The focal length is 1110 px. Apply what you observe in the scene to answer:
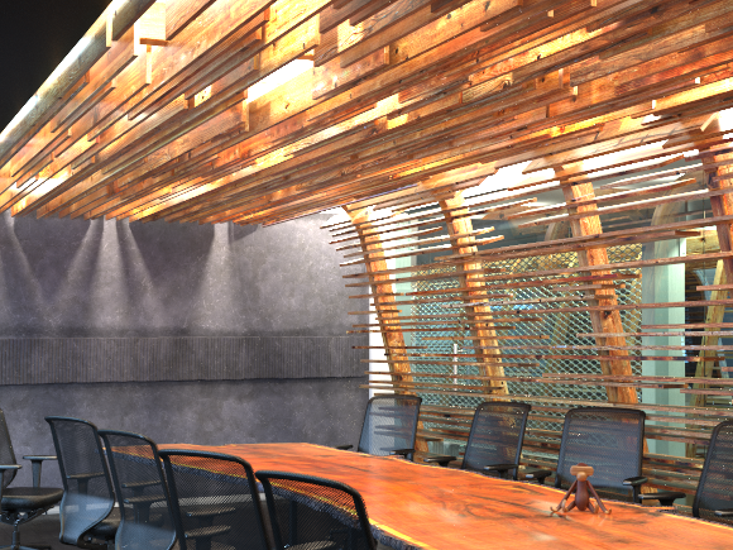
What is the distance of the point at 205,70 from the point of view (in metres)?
5.28

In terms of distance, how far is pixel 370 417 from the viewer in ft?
32.1

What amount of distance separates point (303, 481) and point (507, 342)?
713 cm

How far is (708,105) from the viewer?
6277 millimetres

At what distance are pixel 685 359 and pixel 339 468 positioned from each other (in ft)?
7.74

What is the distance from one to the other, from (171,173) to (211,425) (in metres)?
4.27

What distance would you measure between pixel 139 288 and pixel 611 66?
7.27 metres

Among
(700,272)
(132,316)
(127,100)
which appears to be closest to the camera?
(127,100)

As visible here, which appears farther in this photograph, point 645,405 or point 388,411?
point 388,411

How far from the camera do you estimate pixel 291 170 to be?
27.6ft

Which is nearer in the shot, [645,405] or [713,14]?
[713,14]

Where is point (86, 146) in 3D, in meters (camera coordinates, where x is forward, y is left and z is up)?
(7.27, 1.86, 0.84)

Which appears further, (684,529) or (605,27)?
(684,529)

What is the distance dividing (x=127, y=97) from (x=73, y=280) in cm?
594

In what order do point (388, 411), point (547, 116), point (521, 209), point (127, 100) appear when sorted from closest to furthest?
point (127, 100) → point (547, 116) → point (388, 411) → point (521, 209)

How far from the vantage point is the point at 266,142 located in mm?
7395

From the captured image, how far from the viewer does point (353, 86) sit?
18.4ft

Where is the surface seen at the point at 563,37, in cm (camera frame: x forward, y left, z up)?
(499, -89, 107)

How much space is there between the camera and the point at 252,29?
14.9ft

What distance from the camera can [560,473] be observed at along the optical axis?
782 centimetres

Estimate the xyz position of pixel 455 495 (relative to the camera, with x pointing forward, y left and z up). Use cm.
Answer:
(650, -47, -117)

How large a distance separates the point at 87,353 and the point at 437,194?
14.1 ft

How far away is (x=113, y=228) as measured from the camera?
11.6m
